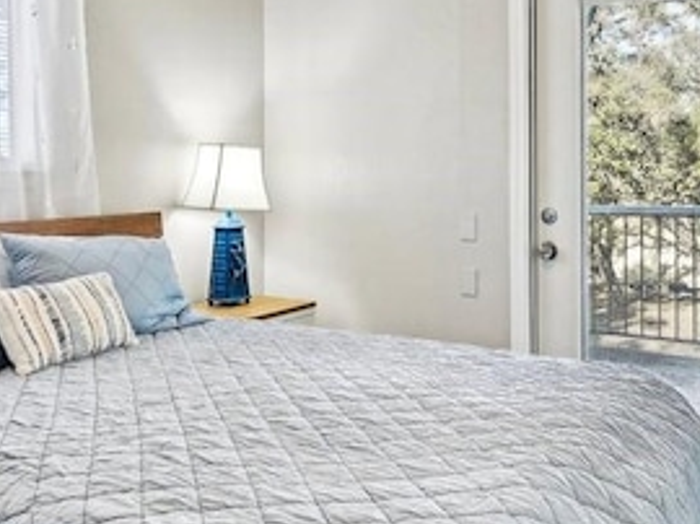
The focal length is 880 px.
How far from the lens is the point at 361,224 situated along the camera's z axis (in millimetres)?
4005

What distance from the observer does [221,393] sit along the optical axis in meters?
2.14

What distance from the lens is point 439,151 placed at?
3.75m

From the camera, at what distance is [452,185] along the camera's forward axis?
12.3 ft

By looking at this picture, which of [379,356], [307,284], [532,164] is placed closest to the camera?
[379,356]

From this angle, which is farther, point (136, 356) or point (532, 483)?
point (136, 356)

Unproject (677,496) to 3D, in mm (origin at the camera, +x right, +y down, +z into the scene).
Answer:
(640, 452, 1791)

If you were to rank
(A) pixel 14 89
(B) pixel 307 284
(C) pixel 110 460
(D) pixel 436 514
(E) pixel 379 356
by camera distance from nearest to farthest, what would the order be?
1. (D) pixel 436 514
2. (C) pixel 110 460
3. (E) pixel 379 356
4. (A) pixel 14 89
5. (B) pixel 307 284

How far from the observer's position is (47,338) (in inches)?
96.1

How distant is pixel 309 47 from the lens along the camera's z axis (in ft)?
13.3

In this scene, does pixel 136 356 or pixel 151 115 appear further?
pixel 151 115

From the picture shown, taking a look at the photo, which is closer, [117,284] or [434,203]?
[117,284]

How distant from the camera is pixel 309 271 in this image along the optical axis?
13.7ft

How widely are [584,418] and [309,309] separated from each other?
2.15 meters

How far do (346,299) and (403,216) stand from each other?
494 mm

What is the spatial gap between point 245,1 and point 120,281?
72.2 inches

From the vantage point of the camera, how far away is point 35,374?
2347 mm

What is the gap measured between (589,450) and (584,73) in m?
2.07

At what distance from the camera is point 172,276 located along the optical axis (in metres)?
3.03

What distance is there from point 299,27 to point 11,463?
114 inches

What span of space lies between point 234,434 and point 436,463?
43cm

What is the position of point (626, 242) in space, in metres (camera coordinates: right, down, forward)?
(1.06, -0.08, 3.41)

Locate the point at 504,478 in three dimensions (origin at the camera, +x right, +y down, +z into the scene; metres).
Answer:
(0.26, 0.36, 1.54)
